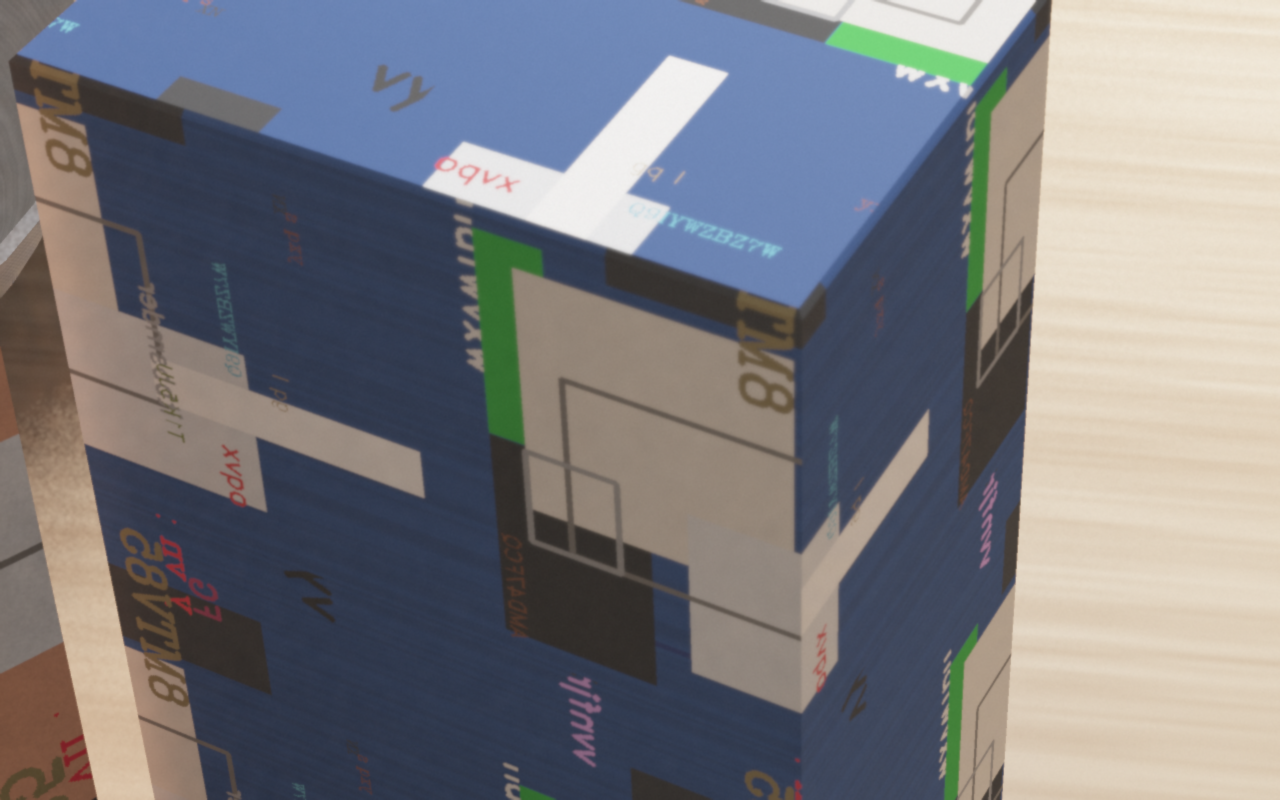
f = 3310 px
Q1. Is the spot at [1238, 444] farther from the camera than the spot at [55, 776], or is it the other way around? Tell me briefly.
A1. The spot at [1238, 444] is farther.

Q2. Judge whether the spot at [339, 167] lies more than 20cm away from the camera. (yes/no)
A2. yes

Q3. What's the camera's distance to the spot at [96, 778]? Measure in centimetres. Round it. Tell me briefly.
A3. Its depth is about 52cm.

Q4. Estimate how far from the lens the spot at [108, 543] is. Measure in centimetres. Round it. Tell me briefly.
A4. 44cm from the camera.

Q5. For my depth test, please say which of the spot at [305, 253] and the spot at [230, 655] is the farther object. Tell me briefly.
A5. I think the spot at [230, 655].

